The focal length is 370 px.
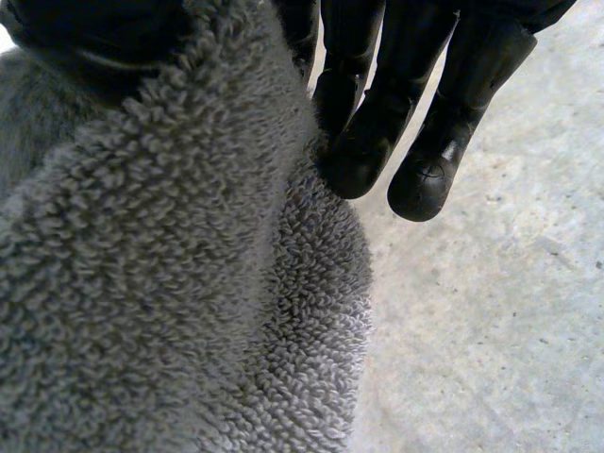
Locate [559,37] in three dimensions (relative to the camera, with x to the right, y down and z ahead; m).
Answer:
(0.470, -0.336, 0.664)

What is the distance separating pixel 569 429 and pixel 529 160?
0.44 meters

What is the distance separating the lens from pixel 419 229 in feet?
2.29

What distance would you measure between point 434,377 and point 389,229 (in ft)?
0.91

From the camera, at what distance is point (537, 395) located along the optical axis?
0.60 metres

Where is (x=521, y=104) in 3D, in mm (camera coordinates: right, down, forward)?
(405, -216, 669)

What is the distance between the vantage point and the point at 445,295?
666mm

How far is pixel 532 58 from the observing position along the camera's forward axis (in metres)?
0.67

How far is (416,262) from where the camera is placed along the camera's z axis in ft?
2.27

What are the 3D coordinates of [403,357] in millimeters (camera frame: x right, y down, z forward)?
(191, 244, 675)

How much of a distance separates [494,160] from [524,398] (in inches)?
16.06

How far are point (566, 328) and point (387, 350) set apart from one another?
293 mm

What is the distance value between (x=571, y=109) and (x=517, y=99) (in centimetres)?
8.6

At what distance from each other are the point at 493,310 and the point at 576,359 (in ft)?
0.45

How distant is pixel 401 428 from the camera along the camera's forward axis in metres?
0.66

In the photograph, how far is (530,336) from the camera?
0.62 meters

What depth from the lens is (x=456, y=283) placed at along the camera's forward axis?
664 millimetres

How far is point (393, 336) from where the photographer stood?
2.247 ft
